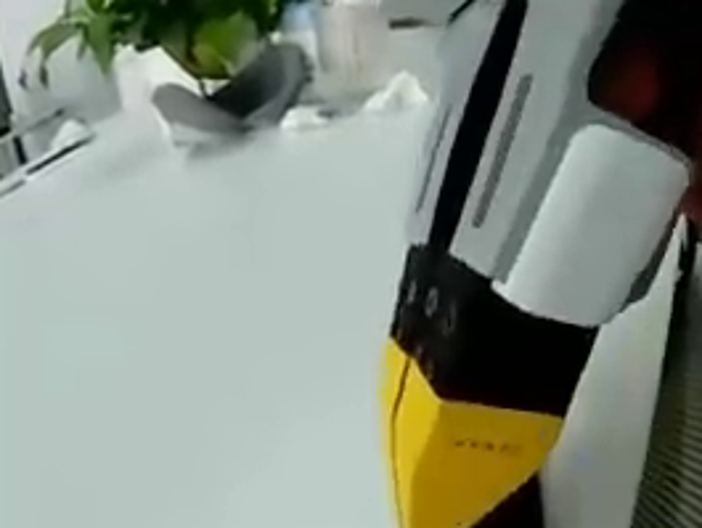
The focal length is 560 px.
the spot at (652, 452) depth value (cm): 15.5
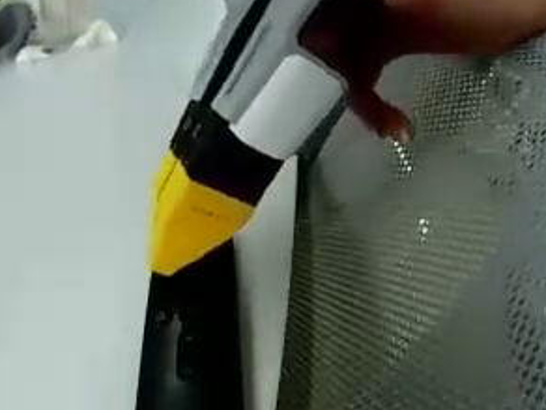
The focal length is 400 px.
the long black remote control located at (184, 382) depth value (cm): 11.9
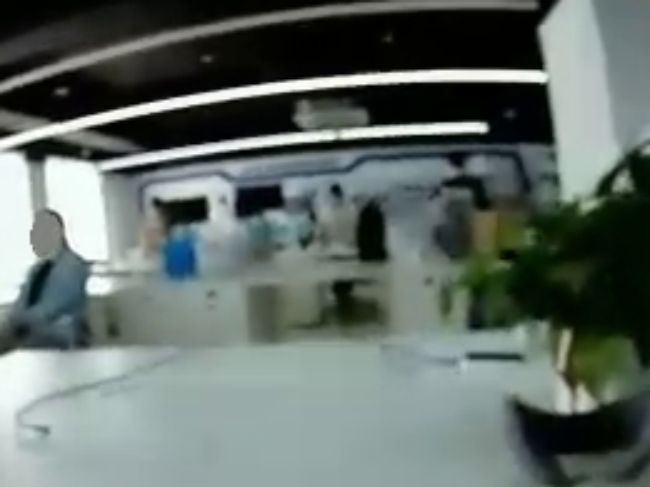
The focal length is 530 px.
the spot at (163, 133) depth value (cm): 451.0
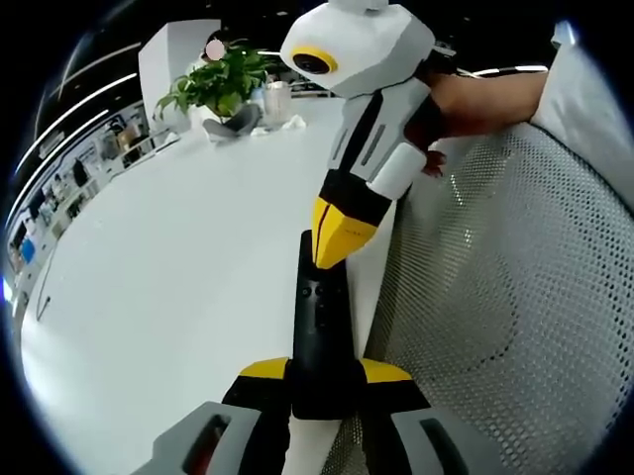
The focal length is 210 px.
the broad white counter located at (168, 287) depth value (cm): 16.3
